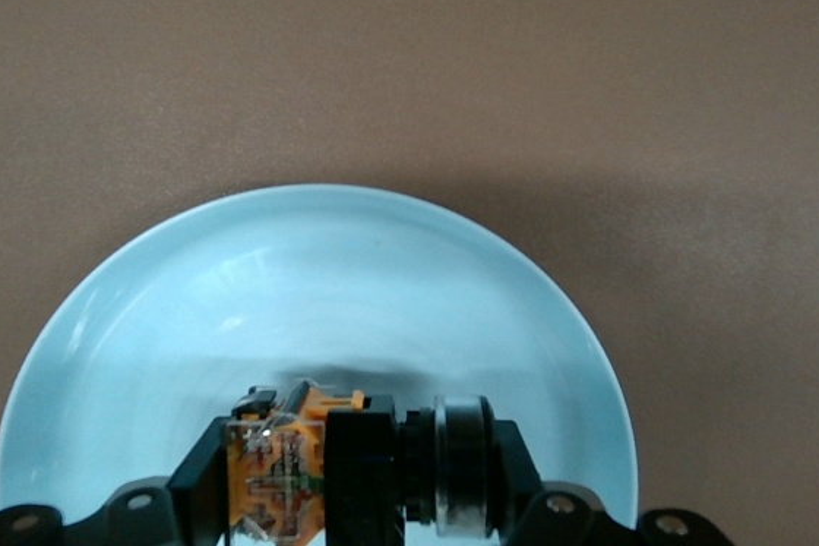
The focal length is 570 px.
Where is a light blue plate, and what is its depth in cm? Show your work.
Location: (344, 286)
Edges: (32, 351), (605, 354)
Size in pixels = sqrt((605 - 32)**2 + (354 - 351)**2) = 573 px
True size ~ 16.0 cm
Depth = focal length * true size / size in pixels = 570 * 16.0 / 573 = 15.9 cm
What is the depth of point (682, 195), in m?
0.177
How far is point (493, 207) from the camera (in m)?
0.174
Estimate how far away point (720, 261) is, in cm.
17.9
